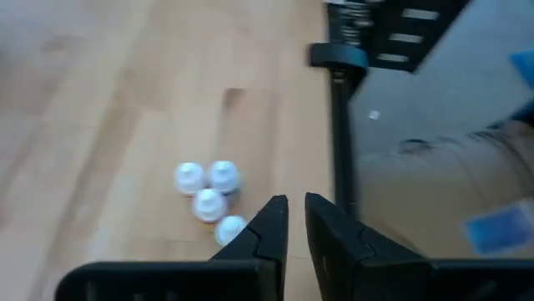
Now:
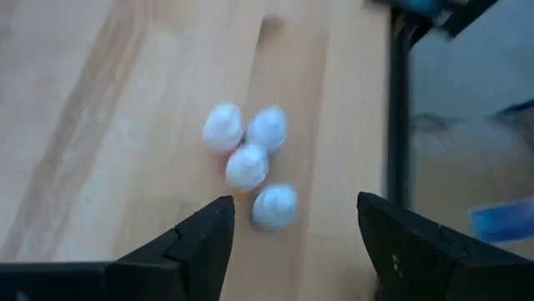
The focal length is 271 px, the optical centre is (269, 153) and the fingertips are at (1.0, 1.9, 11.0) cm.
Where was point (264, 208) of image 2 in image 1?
[220, 236]
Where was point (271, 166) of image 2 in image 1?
[231, 202]
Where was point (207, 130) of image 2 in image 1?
[175, 182]
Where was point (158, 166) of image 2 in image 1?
[147, 213]
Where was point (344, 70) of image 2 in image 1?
[294, 121]
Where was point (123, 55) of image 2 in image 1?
[121, 133]
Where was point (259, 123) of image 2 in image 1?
[213, 171]
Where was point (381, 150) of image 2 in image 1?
[329, 178]
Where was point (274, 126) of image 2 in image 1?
[224, 171]
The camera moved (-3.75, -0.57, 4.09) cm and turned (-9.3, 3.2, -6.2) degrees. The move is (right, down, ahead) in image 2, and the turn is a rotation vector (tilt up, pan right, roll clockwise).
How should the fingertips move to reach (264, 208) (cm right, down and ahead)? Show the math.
Same point in image 1: (220, 236)
Lens distortion: small
Without the rotation = (220, 236) rotated by (9.3, -3.2, 6.2) degrees = (200, 184)
Disparity in x = 200 - 264 = -64 px
Pixels from centre = 200 - 269 = -69 px
Depth = (focal length · move right - pixels from centre · move ahead) / disparity = (271 · (-3.75) - (-69) · 4.09) / (-64) = (-1016.25 - (-282.21)) / (-64) = -734.04 / (-64) = 11.5 cm
Right of the camera = (x - centre x) · depth / focal length = (264 - 269) · 11.5 / 271 = -0.2 cm
Down from the camera = (y - centre y) · depth / focal length = (208 - 153) · 11.5 / 271 = 2.3 cm
Offset = (right, down, depth) - fingertips = (-0.2, 2.3, 11.5) - (1.0, 1.9, 11.0) = (-1.2, 0.4, 0.5) cm
Between the fingers? yes
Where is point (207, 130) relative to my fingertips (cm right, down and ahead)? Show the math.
Same point in image 1: (175, 182)
Lens distortion: small
Without the rotation = (175, 182) rotated by (9.3, -3.2, 6.2) degrees = (158, 127)
Disparity in x = 158 - 207 = -49 px
Pixels from centre = 158 - 269 = -111 px
Depth = (focal length · move right - pixels from centre · move ahead) / disparity = (271 · (-3.75) - (-111) · 4.09) / (-49) = (-1016.25 - (-453.99)) / (-49) = -562.26 / (-49) = 11.5 cm
Right of the camera = (x - centre x) · depth / focal length = (207 - 269) · 11.5 / 271 = -2.6 cm
Down from the camera = (y - centre y) · depth / focal length = (130 - 153) · 11.5 / 271 = -1.0 cm
Offset = (right, down, depth) - fingertips = (-2.6, -1.0, 11.5) - (1.0, 1.9, 11.0) = (-3.6, -2.9, 0.5) cm
Between the fingers? no
